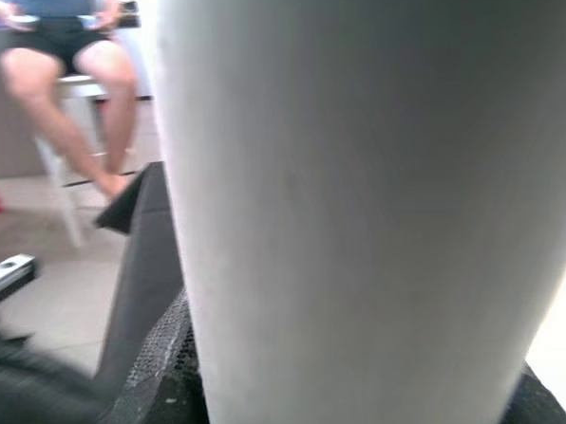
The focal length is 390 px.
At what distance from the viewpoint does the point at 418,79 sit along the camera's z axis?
4.2cm

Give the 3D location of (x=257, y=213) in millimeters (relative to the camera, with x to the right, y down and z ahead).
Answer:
(-3, 0, 51)

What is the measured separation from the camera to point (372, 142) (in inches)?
1.77

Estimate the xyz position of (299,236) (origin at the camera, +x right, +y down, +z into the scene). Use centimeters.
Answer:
(0.2, 0.3, 5.0)

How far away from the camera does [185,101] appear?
4.9 cm

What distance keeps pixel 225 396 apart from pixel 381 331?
28mm

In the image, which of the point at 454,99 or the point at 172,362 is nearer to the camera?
the point at 454,99

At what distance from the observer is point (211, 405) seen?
0.208 feet

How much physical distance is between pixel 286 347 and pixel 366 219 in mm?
24

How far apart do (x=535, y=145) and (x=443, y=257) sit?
17mm

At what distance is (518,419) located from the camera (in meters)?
0.063

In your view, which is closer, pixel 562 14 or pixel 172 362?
pixel 562 14

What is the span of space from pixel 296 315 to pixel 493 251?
2.8 cm

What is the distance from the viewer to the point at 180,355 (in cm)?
6.4

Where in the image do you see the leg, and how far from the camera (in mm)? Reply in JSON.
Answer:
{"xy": [354, 205], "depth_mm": 48}

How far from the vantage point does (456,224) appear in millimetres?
49

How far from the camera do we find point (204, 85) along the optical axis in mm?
47
